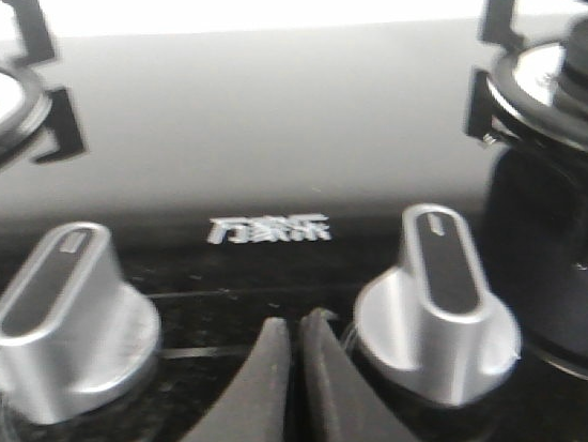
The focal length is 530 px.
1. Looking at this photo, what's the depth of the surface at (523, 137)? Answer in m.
0.276 meters
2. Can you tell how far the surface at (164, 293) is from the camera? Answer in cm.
19.6 centimeters
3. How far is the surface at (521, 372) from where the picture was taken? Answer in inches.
6.4 inches
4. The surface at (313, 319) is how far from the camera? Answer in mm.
104 millimeters
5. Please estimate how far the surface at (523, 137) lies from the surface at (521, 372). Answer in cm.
15.4 centimeters
